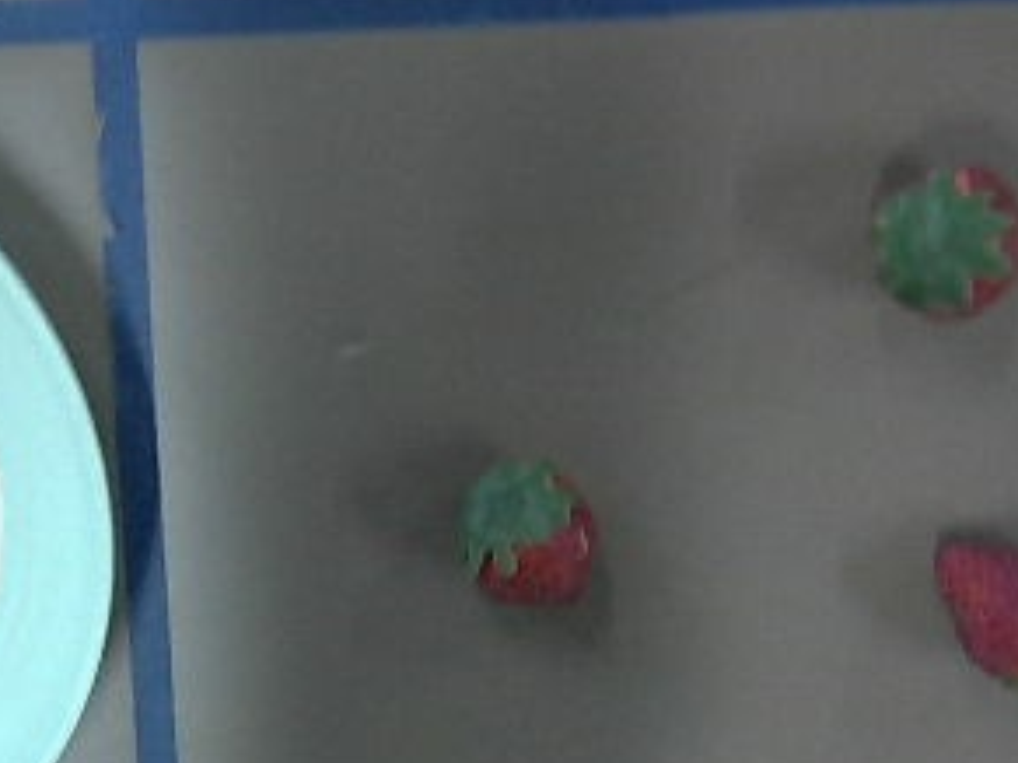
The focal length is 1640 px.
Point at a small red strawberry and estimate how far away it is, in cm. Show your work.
Location: (533, 540)
Opposite edges: (529, 463), (529, 603)
Size in the image = 603 - 463 = 140 px
True size ≈ 3.2 cm
Depth = focal length · true size / size in the image = 1640 · 3.2 / 140 = 37.5 cm
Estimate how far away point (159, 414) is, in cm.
37.9
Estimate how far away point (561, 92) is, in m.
0.358
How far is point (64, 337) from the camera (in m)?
0.373
